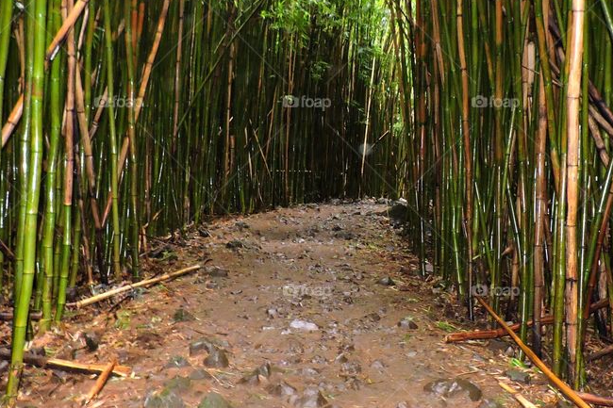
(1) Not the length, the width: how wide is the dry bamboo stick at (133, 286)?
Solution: 0.04 metres
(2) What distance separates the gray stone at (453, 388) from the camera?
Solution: 4.11 metres
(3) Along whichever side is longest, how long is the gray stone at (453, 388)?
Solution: 0.27 metres
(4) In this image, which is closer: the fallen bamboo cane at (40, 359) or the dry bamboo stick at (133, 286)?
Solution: the fallen bamboo cane
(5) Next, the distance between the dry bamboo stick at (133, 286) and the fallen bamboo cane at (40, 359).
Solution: 1.10 metres
